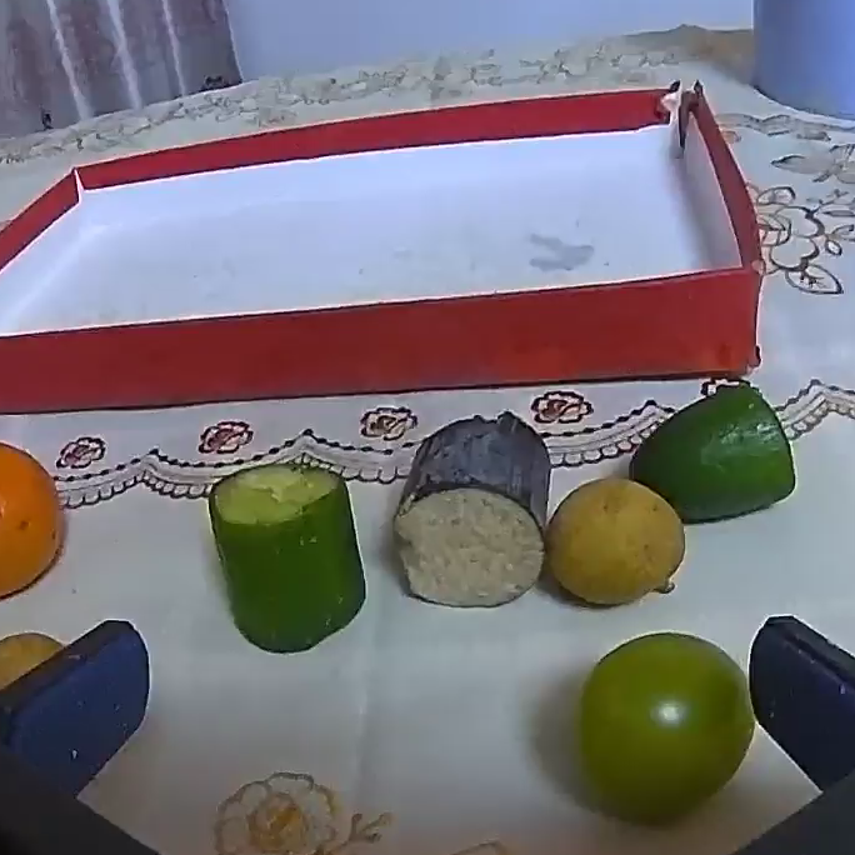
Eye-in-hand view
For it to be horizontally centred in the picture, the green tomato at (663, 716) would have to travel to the left.
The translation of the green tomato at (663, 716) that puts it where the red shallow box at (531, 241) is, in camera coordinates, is 3 mm left, 116 mm up and 218 mm forward.
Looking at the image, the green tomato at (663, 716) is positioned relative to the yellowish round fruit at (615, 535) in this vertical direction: down.
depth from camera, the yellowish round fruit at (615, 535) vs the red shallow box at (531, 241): closer
